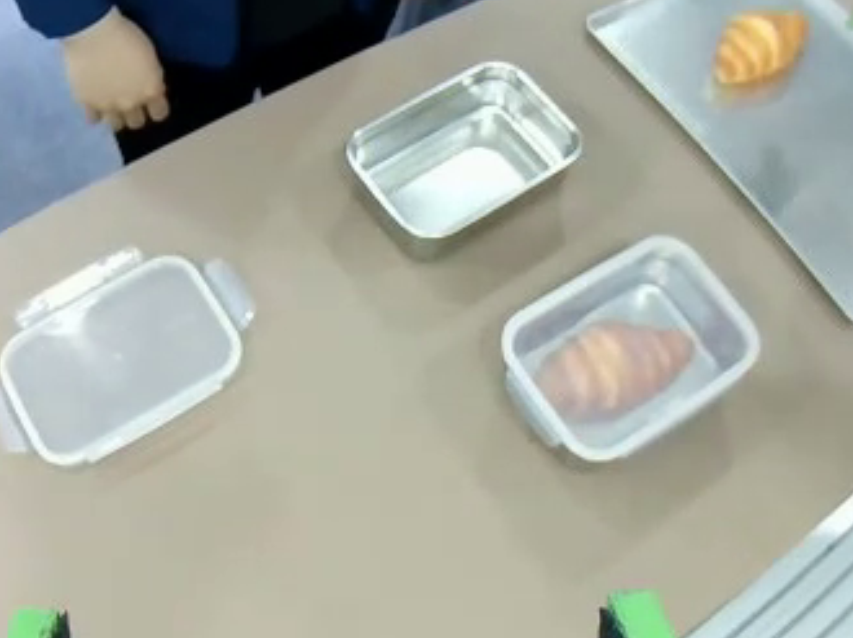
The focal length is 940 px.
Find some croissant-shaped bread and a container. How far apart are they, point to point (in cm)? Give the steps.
Croissant-shaped bread: pixel (611, 365), depth ≈ 74.0 cm
Container: pixel (657, 285), depth ≈ 75.8 cm
Difference across the image ≈ 8.3 cm
Depth difference = 75.8 - 74.0 = 1.8 cm
Distance = √(difference across the image² + depth difference²) = √(8.3² + 1.8²) = 8.5 cm
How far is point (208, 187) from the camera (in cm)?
82.0
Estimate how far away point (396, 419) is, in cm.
73.3
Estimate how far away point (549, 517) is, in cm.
70.0
